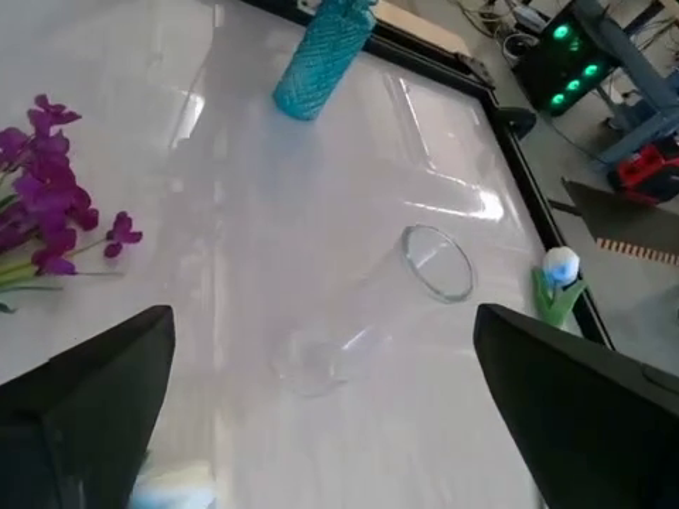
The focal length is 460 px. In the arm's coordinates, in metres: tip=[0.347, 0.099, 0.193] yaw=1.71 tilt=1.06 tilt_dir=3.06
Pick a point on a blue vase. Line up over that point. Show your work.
Blue vase: at (338, 30)
Going straight down, the gripper lands at: (177, 474)
Error right in the image ≈ 0.079 m
Error up in the image ≈ 0.362 m
Image right, in the arm's axes = (cos(yaw), sin(yaw)) = (cos(1.71), sin(1.71)) = (-0.139, 0.990)
Image up, in the arm's axes = (-sin(yaw), cos(yaw)) = (-0.990, -0.139)
Move = error right · image right + error up · image up = 0.079 · (-0.139, 0.990) + 0.362 · (-0.990, -0.139) = (-0.369, 0.028) m
Target = tip + move = (0.347, 0.099) + (-0.369, 0.028) = (-0.022, 0.127) m
Length of the move = √((-0.369)² + 0.028²) = 0.370 m
Lined up before the move (within 0.02 m)? 0.370 ≥ 0.02, so no
